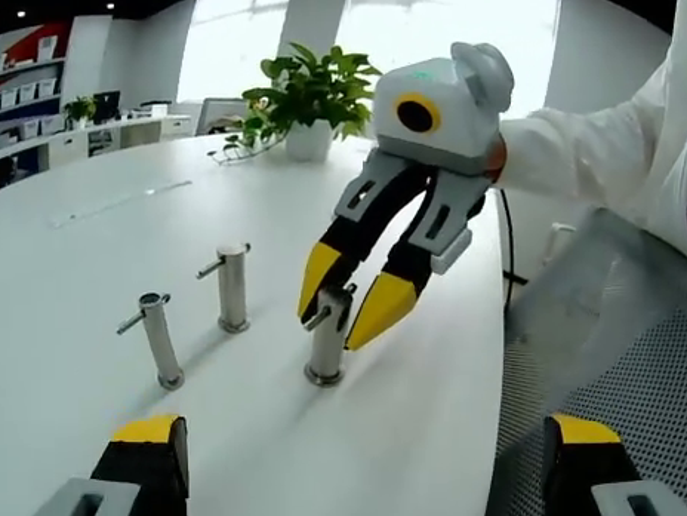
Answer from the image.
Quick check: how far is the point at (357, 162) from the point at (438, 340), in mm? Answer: It comes to 871 millimeters.
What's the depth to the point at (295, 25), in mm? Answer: Looks like 2394 millimeters.
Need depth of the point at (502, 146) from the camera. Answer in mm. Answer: It's 207 millimeters away.
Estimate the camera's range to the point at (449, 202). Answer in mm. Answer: Depth: 187 millimeters.
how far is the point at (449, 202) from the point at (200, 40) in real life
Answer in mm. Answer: Around 4430 millimeters.
